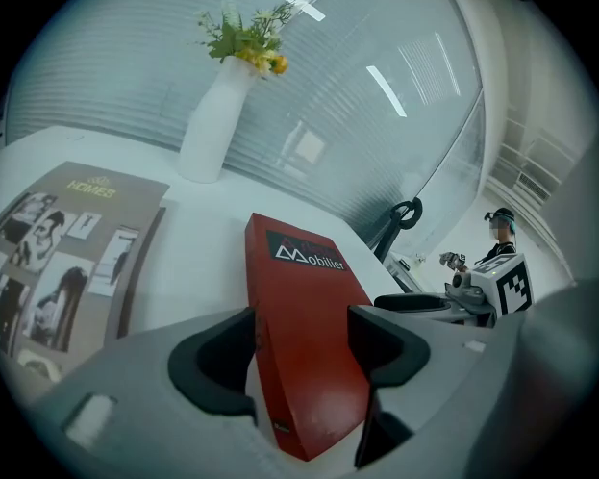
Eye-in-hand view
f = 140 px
The estimated depth of the spot at pixel (308, 116) from the camera is 362 millimetres.
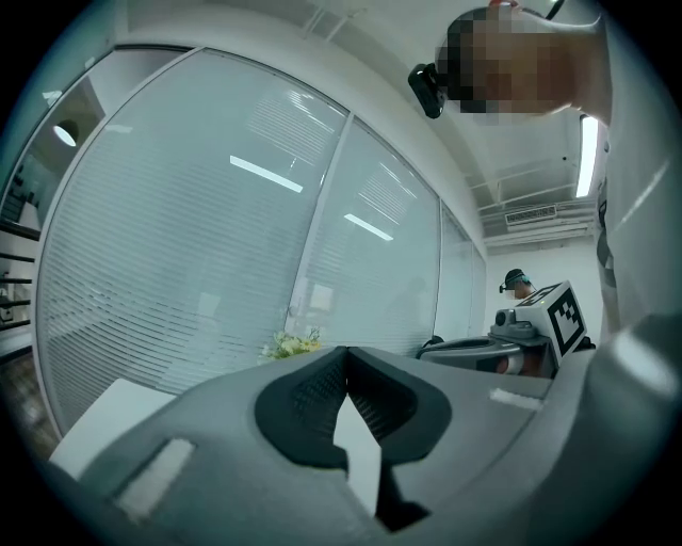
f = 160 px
The estimated depth of the spot at pixel (228, 274) from the camera is 458 millimetres.
